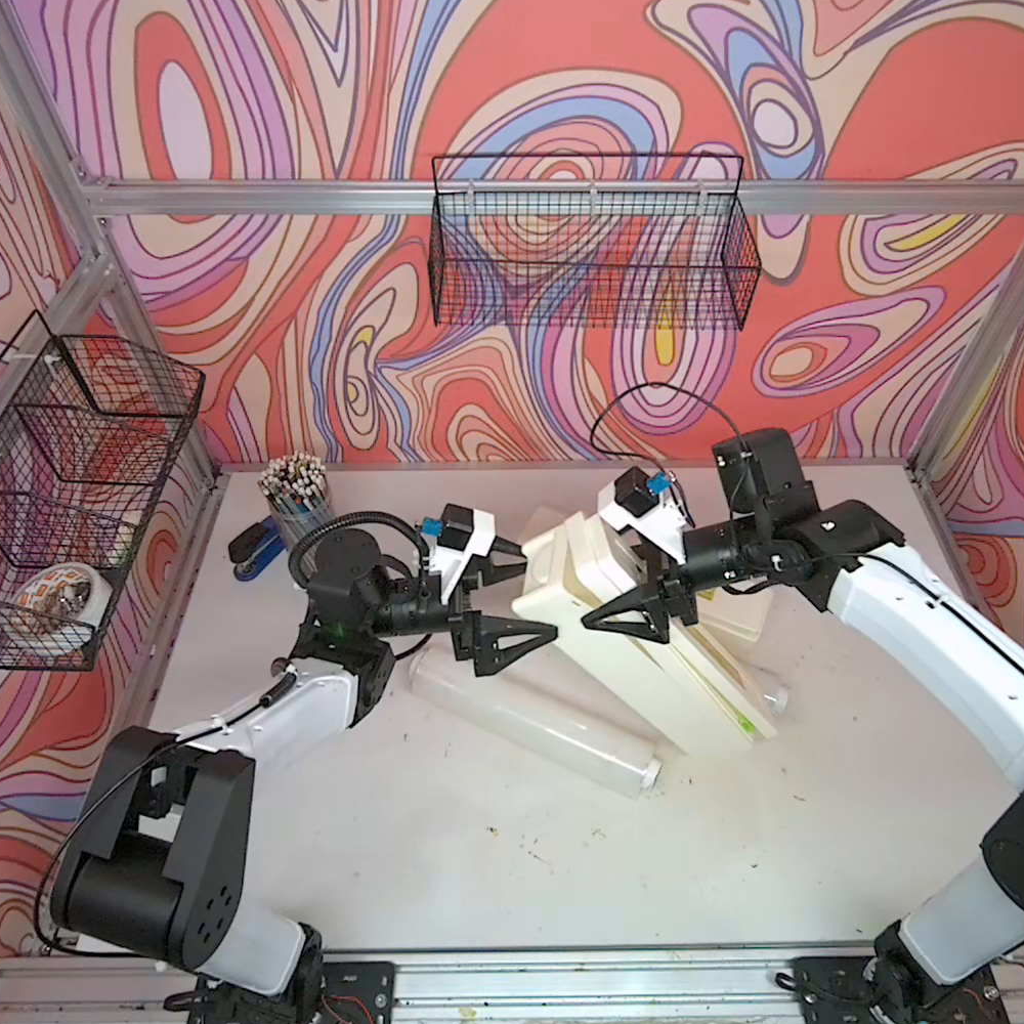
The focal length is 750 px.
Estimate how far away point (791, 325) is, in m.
1.085
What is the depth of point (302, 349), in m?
1.103
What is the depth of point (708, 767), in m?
0.913
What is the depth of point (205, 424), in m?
1.193
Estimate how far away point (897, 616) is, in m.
0.525
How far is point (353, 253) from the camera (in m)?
0.989
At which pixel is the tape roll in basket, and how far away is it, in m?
(74, 592), 0.743 m
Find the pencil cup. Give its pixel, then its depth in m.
(295, 487), 0.950 m
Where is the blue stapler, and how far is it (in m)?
(255, 545), 1.073 m
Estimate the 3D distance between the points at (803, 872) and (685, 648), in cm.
33.6
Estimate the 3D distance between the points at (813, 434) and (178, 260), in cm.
97.9
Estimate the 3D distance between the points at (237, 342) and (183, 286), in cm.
10.4
